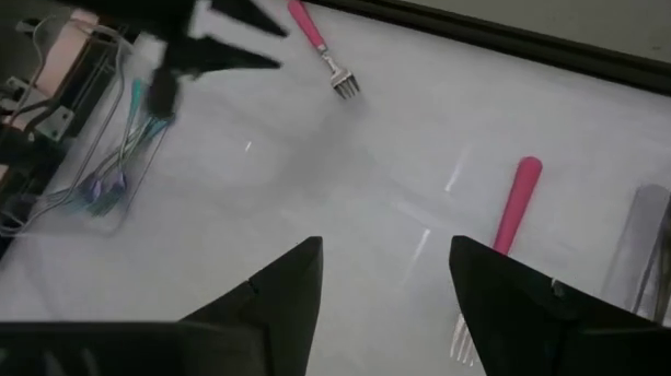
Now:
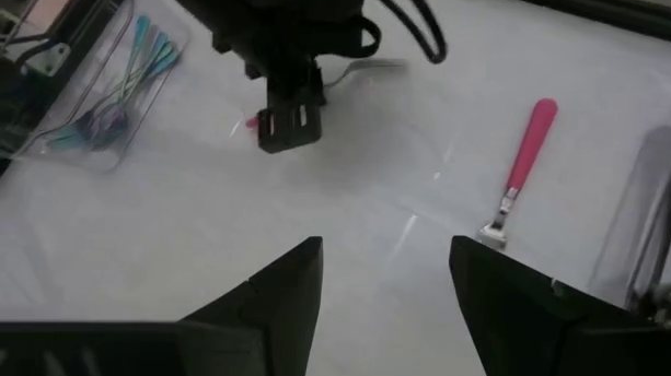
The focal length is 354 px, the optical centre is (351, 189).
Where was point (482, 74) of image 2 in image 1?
[465, 129]
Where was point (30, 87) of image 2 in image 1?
[37, 153]
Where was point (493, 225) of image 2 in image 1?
hidden
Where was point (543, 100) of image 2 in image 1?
[527, 158]
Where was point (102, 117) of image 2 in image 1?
[104, 179]
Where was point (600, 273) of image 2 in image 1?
hidden
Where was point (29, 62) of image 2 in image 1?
[37, 128]
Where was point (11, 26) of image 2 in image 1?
[21, 93]
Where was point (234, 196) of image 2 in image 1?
[228, 257]
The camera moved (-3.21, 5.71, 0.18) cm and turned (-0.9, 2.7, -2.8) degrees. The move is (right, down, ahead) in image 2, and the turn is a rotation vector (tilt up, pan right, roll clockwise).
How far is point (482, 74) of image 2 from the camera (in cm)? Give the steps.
In image 1: (465, 129)
Lens distortion: small
Without the rotation = (465, 129) rotated by (0.9, -2.7, 2.8) degrees = (450, 129)
Shift in y = 129 - 74 = 55 px
Pixels from centre = 129 - 189 = -60 px
Depth = (focal length * move down - pixels from centre * move ahead) / shift = (354 * 5.71 - (-60) * 0.18) / 55 = (2021.34 - (-10.8)) / 55 = 2032.14 / 55 = 36.9 cm
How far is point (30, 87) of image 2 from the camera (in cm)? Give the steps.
In image 1: (37, 153)
Lens distortion: small
Without the rotation = (37, 153) rotated by (0.9, -2.7, 2.8) degrees = (8, 129)
Shift in y = 129 - 87 = 42 px
Pixels from centre = 129 - 189 = -60 px
Depth = (focal length * move down - pixels from centre * move ahead) / shift = (354 * 5.71 - (-60) * 0.18) / 42 = (2021.34 - (-10.8)) / 42 = 2032.14 / 42 = 48.4 cm
